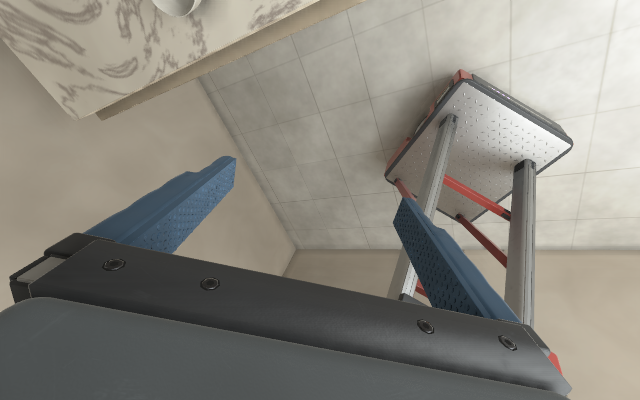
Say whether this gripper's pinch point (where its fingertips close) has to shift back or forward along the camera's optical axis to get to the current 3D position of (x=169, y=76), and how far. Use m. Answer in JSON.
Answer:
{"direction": "forward", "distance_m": 0.488}

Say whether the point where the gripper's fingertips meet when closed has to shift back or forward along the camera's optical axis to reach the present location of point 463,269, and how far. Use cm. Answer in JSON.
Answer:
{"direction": "back", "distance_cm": 8.2}

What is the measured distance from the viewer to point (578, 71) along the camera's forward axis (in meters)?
1.061

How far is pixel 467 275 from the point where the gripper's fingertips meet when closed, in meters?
0.117

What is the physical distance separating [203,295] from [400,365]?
4.9cm

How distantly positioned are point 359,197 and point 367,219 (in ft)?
0.658

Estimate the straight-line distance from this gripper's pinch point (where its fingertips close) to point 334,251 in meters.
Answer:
2.082

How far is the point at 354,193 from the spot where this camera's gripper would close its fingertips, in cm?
162.9

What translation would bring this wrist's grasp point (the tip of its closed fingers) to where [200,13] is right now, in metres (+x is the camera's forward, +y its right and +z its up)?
(0.301, -0.225, 0.347)

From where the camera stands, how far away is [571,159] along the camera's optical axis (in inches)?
49.62

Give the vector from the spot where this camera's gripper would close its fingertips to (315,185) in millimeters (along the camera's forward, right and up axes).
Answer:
(1683, -30, 96)

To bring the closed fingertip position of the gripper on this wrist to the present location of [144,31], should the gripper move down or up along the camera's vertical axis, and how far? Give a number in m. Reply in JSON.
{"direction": "up", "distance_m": 0.353}

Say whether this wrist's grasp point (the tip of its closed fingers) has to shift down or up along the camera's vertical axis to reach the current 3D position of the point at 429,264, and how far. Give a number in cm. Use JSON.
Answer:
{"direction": "down", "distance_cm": 4.1}

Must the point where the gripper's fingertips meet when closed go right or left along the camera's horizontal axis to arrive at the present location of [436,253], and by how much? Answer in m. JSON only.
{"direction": "right", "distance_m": 0.063}

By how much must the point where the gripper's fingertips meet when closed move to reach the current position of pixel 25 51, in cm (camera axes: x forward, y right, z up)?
(52.0, -79.8, 39.7)

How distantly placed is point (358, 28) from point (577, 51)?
858 millimetres

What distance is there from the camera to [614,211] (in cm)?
134.0

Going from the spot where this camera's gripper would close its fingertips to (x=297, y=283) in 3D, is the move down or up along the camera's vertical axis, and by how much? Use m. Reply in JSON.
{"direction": "down", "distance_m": 0.030}

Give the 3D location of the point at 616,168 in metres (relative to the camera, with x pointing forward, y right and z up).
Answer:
(1.223, 1.350, 0.143)

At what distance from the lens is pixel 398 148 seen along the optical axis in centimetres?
145.2
